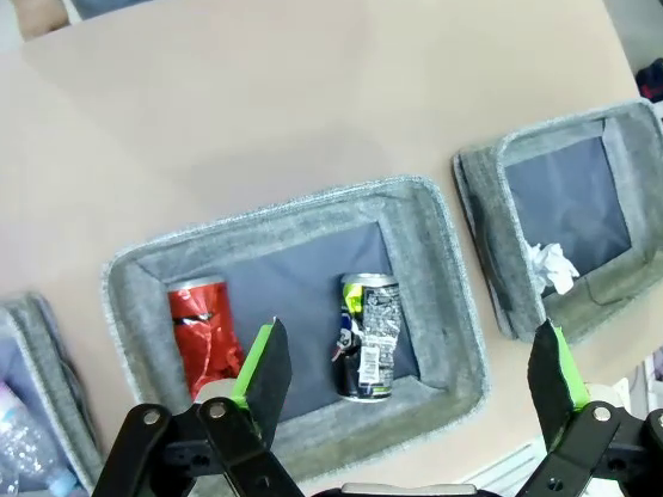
**Question:** Set the gripper width for the dark can at (x=373, y=312): how wide is it in meters?
**Answer:** ~0.053 meters

**Question:** Next, the distance between the dark can at (x=373, y=312) and the red can at (x=203, y=323). (Unit: meters)
**Answer:** ~0.145 meters

**Question:** wondering how long the dark can at (x=373, y=312) is
(Unit: meters)
**Answer:** ~0.113 meters

**Question:** Which of the two, the red can at (x=203, y=323) or the dark can at (x=373, y=312), is further from the camera?
**Answer:** the dark can

